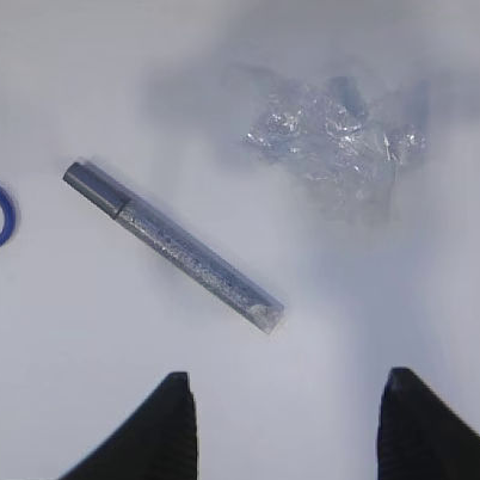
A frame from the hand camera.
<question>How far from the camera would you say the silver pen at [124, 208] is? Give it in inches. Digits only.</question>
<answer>11.6</answer>
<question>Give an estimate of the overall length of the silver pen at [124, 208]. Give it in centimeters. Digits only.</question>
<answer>13.0</answer>
